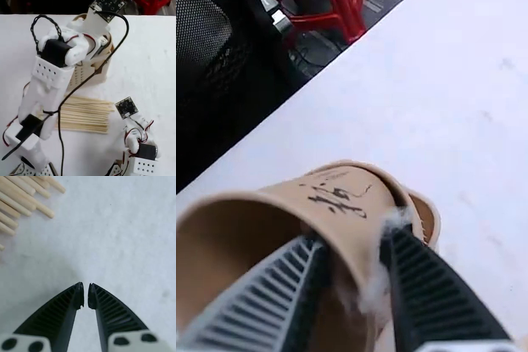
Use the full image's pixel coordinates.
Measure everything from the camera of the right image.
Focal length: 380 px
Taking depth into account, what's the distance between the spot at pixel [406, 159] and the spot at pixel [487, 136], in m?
0.071 m.
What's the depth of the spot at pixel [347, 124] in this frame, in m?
0.366 m.
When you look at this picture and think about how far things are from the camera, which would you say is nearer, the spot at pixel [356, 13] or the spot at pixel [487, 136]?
The spot at pixel [487, 136].
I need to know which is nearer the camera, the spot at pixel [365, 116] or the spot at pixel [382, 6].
The spot at pixel [365, 116].
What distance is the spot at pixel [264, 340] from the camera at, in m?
0.087 m.
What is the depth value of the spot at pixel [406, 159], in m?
0.339 m.
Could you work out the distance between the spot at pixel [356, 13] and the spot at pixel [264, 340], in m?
1.053 m.
